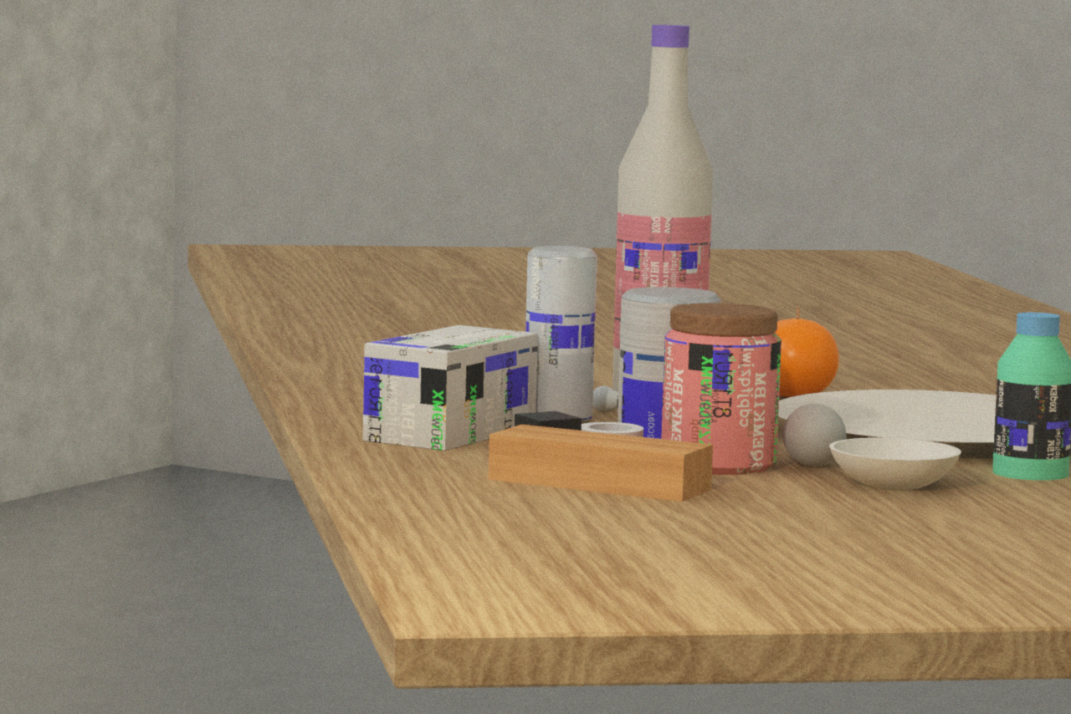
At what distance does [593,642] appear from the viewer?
1.668 m

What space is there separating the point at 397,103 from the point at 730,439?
3685 millimetres

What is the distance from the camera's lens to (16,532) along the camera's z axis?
17.802 feet

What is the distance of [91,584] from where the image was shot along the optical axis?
16.466 feet

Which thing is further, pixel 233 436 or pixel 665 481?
pixel 233 436

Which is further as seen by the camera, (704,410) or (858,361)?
(858,361)

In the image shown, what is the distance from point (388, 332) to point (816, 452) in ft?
2.491

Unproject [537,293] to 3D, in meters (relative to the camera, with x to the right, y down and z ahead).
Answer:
(0.002, -0.049, 2.335)

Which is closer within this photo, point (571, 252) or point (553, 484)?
point (553, 484)

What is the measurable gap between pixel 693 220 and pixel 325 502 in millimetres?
553

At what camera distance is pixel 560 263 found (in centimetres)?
232.4

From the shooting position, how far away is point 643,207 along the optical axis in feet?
8.073

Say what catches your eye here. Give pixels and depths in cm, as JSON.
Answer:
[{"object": "bulb", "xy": [605, 399], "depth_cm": 241.1}, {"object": "box", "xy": [448, 385], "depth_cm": 222.0}]

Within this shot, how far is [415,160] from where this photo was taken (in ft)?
18.924

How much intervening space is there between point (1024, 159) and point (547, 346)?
2.953 meters

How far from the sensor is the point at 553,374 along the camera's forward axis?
2336 millimetres

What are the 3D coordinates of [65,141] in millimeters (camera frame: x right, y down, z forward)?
(-877, -402, 5754)

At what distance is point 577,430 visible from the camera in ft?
7.133
